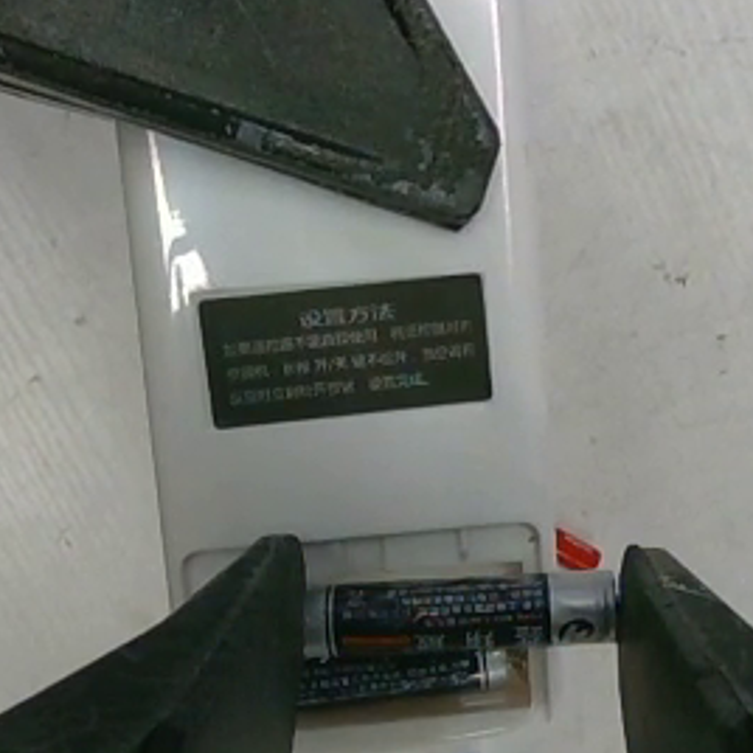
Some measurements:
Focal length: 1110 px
The dark label seen at (369, 346): how wide? Use a full sentence.
Width-wise, the dark label seen at (369, 346) comes in at 1.7 cm.
Quick question, how long is the dark label seen at (369, 346)? Use a full sentence.
The span of the dark label seen at (369, 346) along its longest direction is 3.6 cm.
The dark label seen at (369, 346) is how far from the dark grey battery seen at (425, 616)? Use a full sentence.
The dark grey battery seen at (425, 616) and the dark label seen at (369, 346) are 3.6 cm apart.
